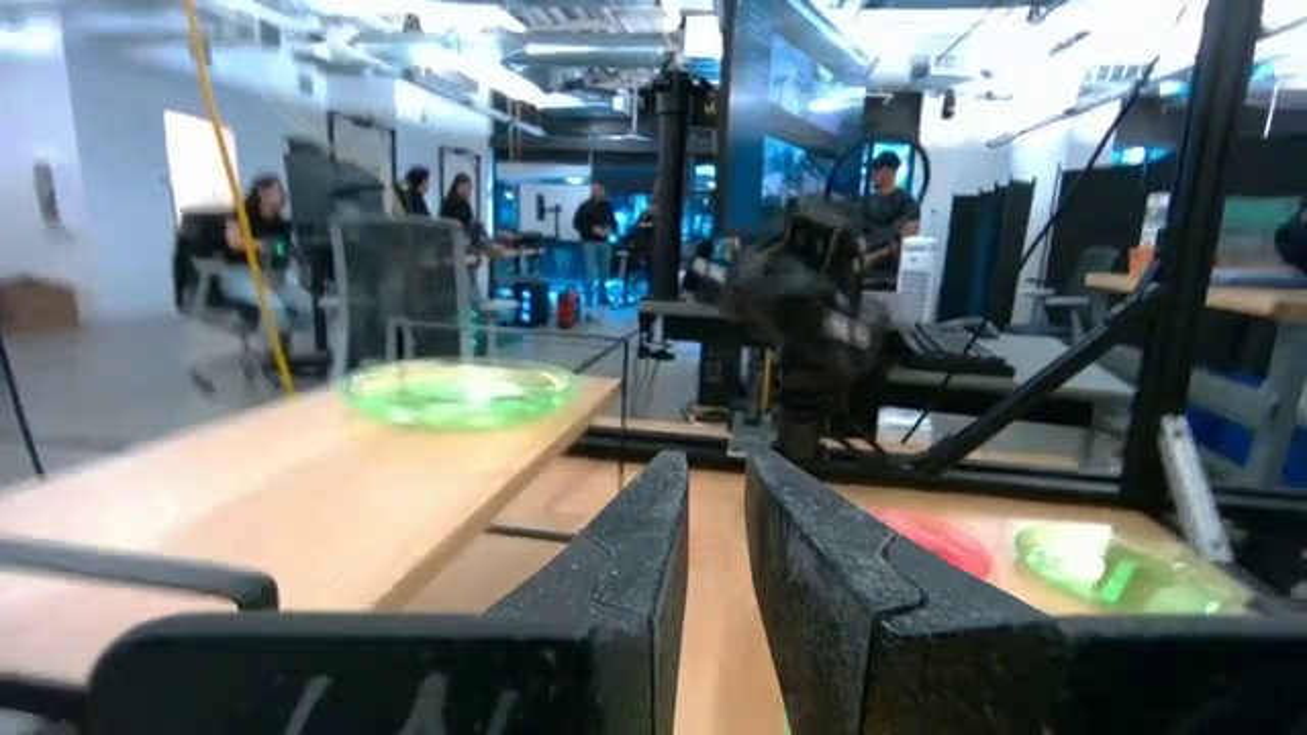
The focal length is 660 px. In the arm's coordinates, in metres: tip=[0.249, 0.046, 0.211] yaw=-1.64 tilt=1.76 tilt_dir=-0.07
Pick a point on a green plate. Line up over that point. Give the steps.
Green plate: at (423, 395)
Going straight down, the gripper lands: below the image
Gap right in the image ≈ -0.173 m
Gap up in the image ≈ 0.347 m
Image right, in the arm's axes = (cos(yaw), sin(yaw)) = (cos(-1.64), sin(-1.64)) = (-0.069, -0.998)
Image up, in the arm's axes = (-sin(yaw), cos(yaw)) = (0.998, -0.069)
Move = gap right × image right + gap up × image up = -0.173 × (-0.069, -0.998) + 0.347 × (0.998, -0.069) = (0.358, 0.149) m
New position = tip + move = (0.249, 0.046) + (0.358, 0.149) = (0.607, 0.195) m
Length of the move = √(0.358² + 0.149²) = 0.388 m
Lined up before the move (within 0.02 m)? 0.388 ≥ 0.02, so no
